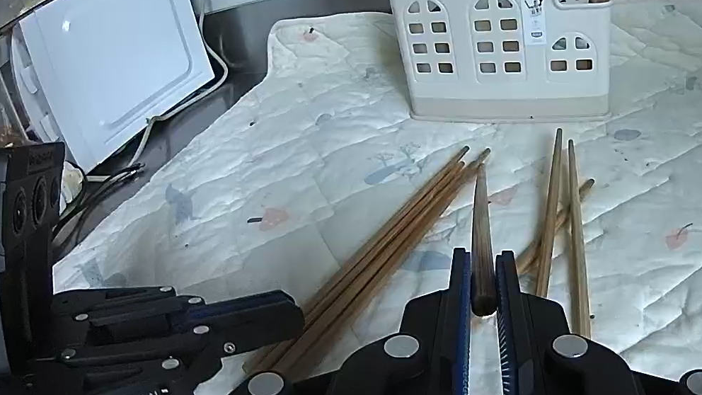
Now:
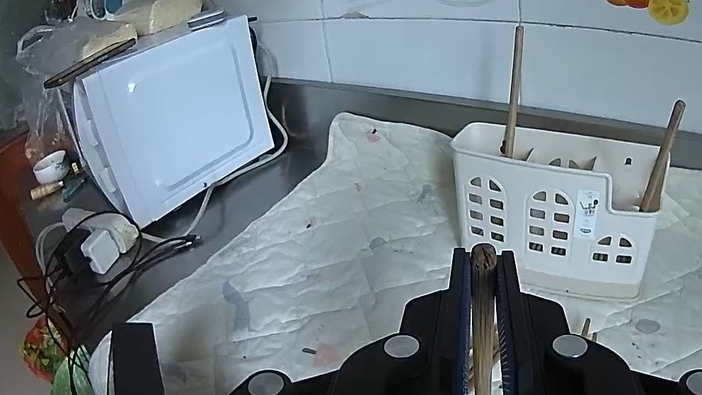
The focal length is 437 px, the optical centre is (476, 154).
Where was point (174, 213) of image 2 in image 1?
[118, 154]
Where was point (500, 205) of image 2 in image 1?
[443, 27]
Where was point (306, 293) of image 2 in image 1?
[250, 173]
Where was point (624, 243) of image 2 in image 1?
[581, 43]
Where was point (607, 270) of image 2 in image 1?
[569, 82]
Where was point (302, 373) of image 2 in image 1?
[249, 245]
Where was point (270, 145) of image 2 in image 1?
[210, 76]
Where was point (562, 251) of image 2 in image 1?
[516, 66]
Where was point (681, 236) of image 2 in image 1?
[642, 66]
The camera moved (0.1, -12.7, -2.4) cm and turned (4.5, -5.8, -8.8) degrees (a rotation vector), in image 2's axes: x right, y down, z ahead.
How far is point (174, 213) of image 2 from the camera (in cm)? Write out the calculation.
Match in image 1: (118, 154)
Lens distortion: too large to triangulate
Estimated depth ≈ 55.5 cm
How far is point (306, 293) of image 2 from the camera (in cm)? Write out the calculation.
Match in image 1: (250, 173)
Lens distortion: too large to triangulate
Estimated depth ≈ 41.5 cm
